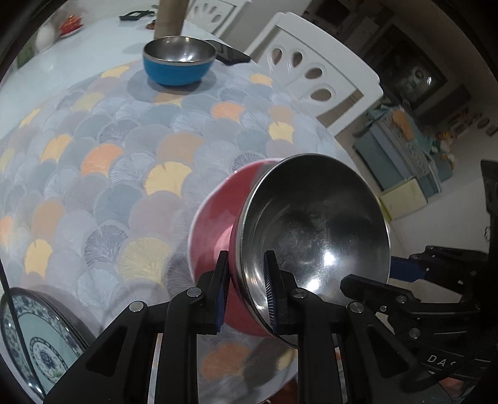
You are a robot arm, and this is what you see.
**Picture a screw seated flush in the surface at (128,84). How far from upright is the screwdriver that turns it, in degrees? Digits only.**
0

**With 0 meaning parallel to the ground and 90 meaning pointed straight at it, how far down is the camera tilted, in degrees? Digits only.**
60

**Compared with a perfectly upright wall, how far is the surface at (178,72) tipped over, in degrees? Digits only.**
10

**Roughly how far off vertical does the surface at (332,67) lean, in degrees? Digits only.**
11

